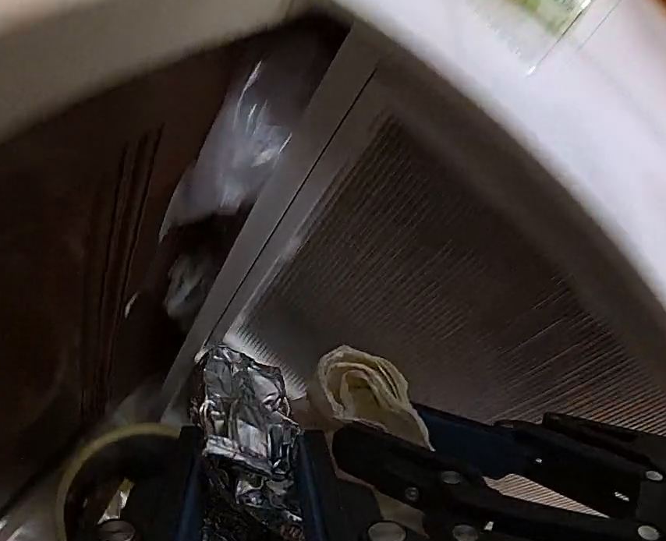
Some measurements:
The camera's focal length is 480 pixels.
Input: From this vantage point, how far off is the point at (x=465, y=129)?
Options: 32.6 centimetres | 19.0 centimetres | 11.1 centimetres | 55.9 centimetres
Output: 19.0 centimetres
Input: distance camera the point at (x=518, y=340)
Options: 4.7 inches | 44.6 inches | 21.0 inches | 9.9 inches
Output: 9.9 inches
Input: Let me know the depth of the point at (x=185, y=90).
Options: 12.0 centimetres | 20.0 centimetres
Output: 20.0 centimetres
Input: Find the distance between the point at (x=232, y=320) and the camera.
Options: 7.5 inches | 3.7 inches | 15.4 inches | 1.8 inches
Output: 15.4 inches
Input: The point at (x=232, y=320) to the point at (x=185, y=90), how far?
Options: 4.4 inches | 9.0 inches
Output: 9.0 inches
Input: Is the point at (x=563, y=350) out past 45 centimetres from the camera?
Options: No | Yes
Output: No
